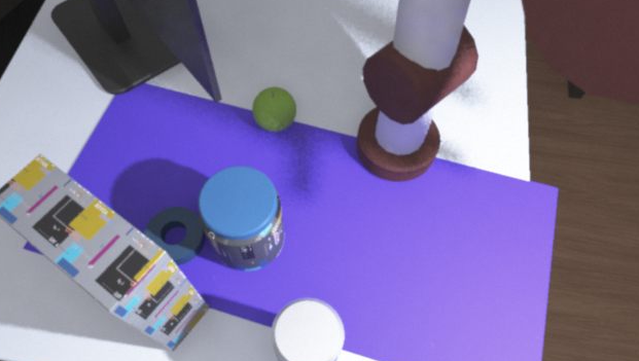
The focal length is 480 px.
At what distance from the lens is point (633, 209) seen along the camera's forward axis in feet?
4.839

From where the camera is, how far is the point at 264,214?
48.9cm

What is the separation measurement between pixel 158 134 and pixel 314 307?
367 millimetres

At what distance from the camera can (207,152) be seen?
2.139 feet

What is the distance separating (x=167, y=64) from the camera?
0.712 m

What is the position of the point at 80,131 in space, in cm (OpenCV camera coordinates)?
(-33.6, -6.9, 66.8)

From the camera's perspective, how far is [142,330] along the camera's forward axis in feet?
1.394

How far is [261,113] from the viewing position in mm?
630

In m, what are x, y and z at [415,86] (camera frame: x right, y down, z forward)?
(0.092, -0.090, 0.472)

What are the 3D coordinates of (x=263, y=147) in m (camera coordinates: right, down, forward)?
(-0.077, -0.045, 0.658)

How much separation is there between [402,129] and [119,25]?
448 mm

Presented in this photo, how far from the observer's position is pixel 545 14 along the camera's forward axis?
20.5cm

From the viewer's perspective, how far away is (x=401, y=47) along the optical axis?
0.473m

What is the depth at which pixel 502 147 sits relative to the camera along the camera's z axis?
26.32 inches
